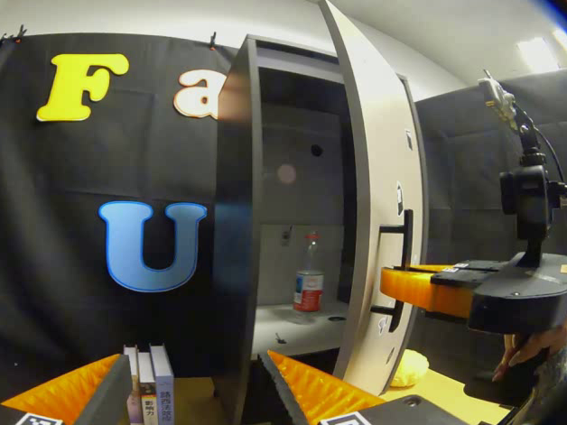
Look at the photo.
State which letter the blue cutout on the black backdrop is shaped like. The letter U
Along the viewing direction, how far away is the surface at (274, 17)? Report lengths in cm. 124.0
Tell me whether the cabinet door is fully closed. No, it's open.
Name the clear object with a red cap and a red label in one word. Bottle
Find the distance between the bottle located at (309, 283) and the surface at (232, 251). Report lengths in cm. 20.7
Is the surface at (232, 251) or the bottle located at (309, 283) the nearer one? surface at (232, 251)
The surface at (43, 99) to the surface at (333, 254), how far? Report lengths in cm. 106.0
